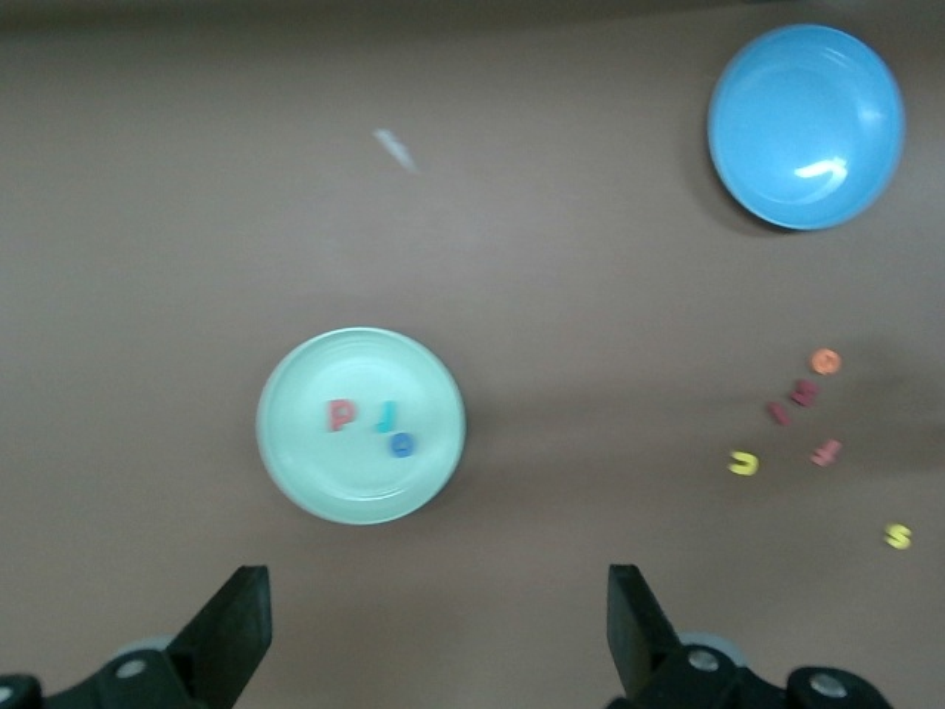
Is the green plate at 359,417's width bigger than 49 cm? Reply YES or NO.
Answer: NO
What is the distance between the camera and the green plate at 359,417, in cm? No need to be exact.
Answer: 58
